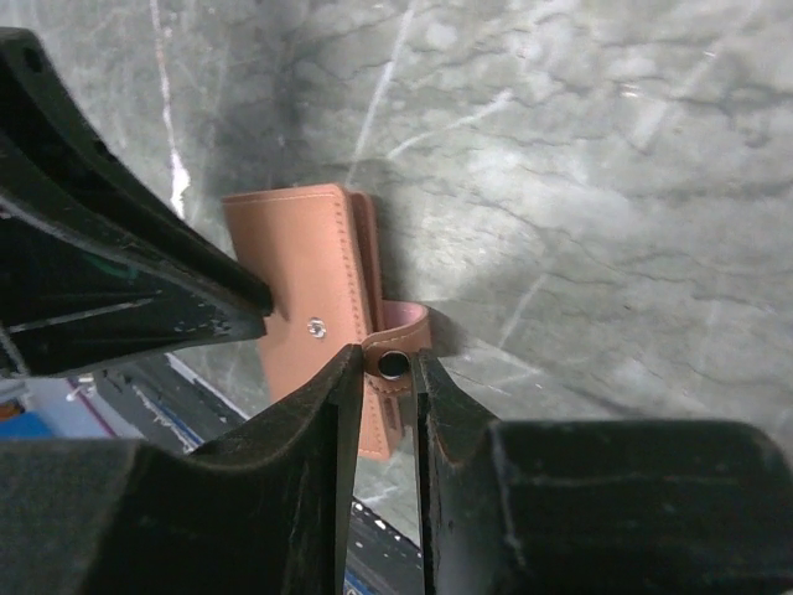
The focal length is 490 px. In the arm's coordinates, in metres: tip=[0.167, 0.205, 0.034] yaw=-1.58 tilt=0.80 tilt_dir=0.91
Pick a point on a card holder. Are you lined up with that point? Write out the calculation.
Card holder: at (306, 238)
Spot straight below the gripper: (395, 349)
Gap right in the image ≈ -0.044 m
Gap up in the image ≈ 0.025 m
Image right, in the arm's axes = (cos(yaw), sin(yaw)) = (cos(-1.58), sin(-1.58)) = (-0.009, -1.000)
Image up, in the arm's axes = (-sin(yaw), cos(yaw)) = (1.000, -0.009)
Move = gap right * image right + gap up * image up = -0.044 * (-0.009, -1.000) + 0.025 * (1.000, -0.009) = (0.025, 0.044) m
New position = tip + move = (0.167, 0.205) + (0.025, 0.044) = (0.192, 0.249) m
Distance to move = sqrt(0.025^2 + 0.044^2) = 0.051 m
Lined up (within 0.02 m)? 0.051 >= 0.02, so no
